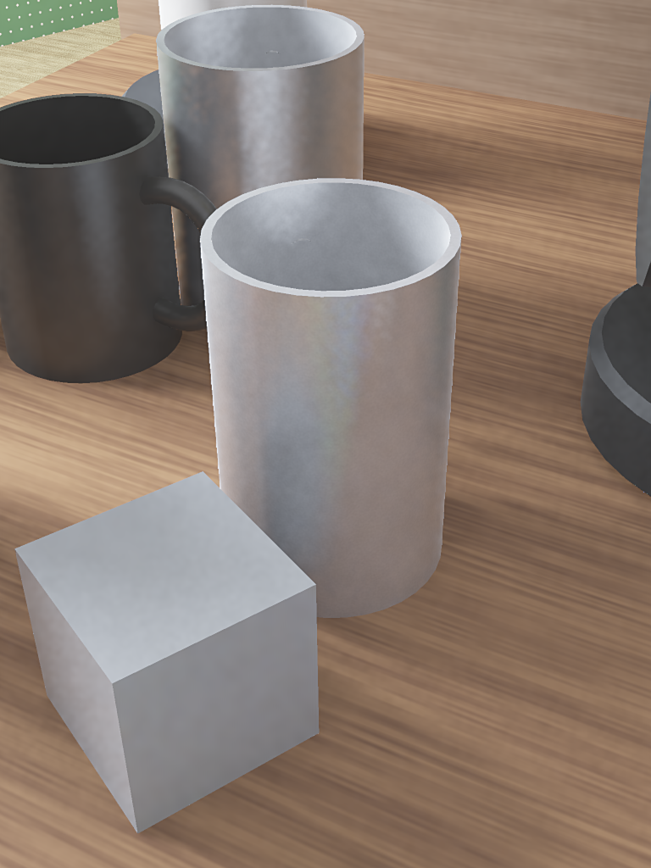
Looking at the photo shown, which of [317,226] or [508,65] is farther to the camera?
[508,65]

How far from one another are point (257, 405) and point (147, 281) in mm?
152

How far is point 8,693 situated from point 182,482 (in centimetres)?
8.1

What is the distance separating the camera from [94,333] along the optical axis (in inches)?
17.91

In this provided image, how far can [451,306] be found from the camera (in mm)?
321

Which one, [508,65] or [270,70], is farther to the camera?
[508,65]

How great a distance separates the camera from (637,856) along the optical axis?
0.963 feet

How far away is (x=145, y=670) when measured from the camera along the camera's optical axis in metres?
0.271

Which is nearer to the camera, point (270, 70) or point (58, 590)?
point (58, 590)

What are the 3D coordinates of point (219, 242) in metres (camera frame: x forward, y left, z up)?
(0.335, 0.030, 0.054)

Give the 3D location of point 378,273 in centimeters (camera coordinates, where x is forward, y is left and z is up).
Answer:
(36.4, -1.6, 4.9)

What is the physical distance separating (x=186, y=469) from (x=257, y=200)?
0.115 m

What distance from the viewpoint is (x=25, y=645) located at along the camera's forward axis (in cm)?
35.3

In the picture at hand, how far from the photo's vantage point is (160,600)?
0.947ft

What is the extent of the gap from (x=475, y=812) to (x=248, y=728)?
2.45 inches

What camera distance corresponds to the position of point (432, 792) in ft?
1.015

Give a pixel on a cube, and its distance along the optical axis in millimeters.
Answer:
[174, 644], 277 millimeters

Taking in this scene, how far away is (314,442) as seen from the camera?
32.2 centimetres
